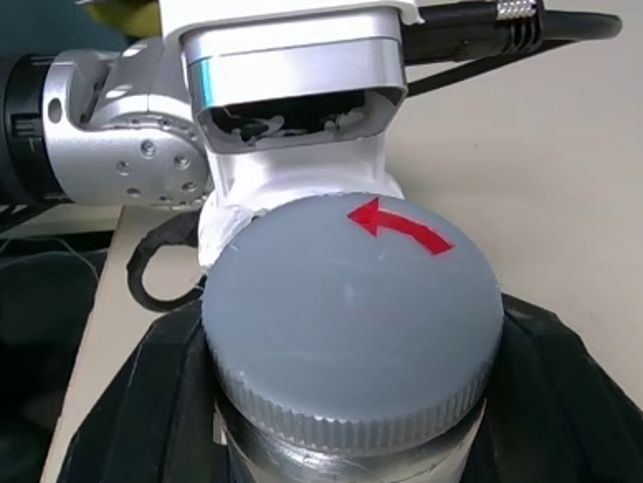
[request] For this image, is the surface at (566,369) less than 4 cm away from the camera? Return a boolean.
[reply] false
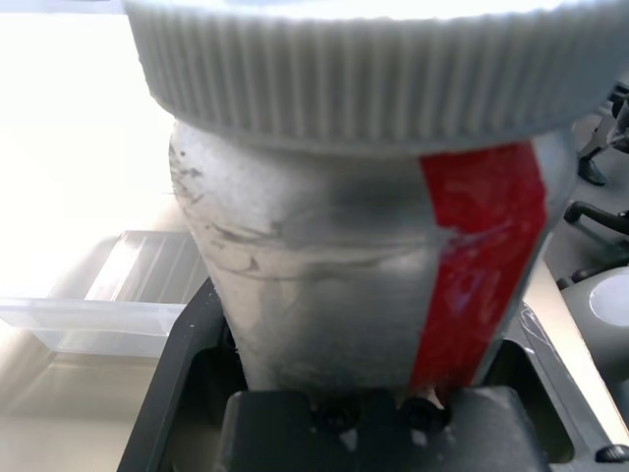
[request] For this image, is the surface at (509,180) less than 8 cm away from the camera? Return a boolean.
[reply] true
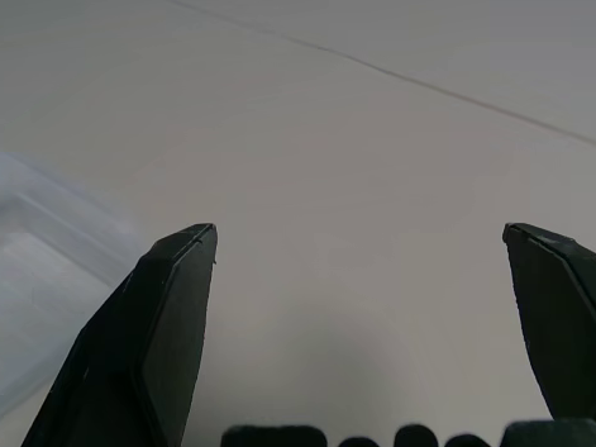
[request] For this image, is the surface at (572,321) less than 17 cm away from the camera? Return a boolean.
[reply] true
